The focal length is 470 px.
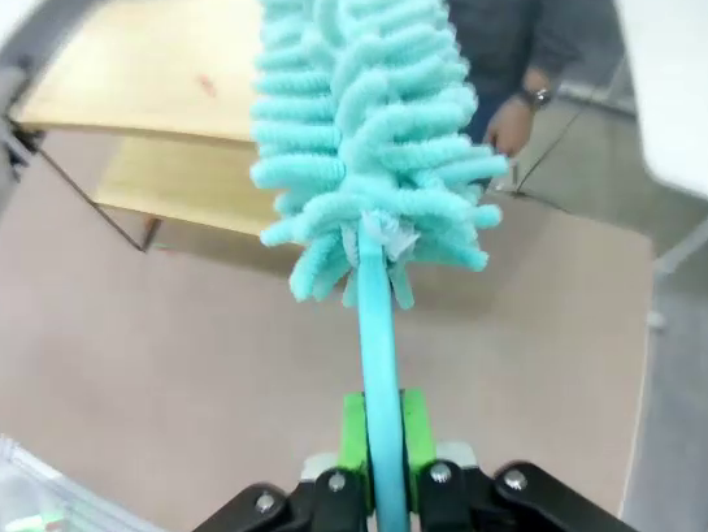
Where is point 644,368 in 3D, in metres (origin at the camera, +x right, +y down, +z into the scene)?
(0.388, 0.134, 0.539)

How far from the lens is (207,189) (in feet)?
1.845

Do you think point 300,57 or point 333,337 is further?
point 333,337

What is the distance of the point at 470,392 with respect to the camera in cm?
58.0

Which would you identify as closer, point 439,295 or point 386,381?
point 386,381

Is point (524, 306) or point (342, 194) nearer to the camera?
point (342, 194)

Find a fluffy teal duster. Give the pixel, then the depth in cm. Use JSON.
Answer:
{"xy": [363, 116], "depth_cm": 13.8}

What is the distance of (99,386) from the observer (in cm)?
70.1

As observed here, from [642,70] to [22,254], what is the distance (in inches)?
51.48

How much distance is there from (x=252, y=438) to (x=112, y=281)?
0.392 meters

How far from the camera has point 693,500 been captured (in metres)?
1.139

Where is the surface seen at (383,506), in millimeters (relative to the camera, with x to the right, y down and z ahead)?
(8, 63, 114)

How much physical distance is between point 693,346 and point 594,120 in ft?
3.078

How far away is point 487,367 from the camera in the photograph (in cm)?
58.7

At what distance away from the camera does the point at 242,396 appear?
0.644m

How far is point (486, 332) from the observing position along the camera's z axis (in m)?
0.604

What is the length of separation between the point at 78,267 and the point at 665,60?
1.231 metres

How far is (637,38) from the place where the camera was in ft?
2.589
